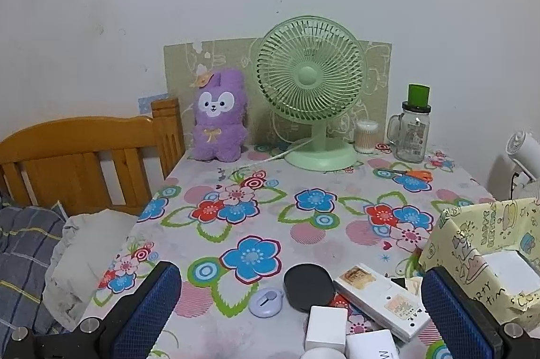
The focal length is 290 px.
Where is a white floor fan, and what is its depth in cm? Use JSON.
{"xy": [535, 180], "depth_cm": 68.0}
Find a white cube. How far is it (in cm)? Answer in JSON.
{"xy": [325, 331], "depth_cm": 25.6}
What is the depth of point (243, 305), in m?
0.31
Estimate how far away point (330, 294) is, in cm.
30.7
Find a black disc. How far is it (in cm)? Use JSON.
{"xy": [307, 284], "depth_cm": 32.1}
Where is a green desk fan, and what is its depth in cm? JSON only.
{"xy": [310, 61], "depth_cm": 48.8}
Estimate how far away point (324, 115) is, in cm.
55.9
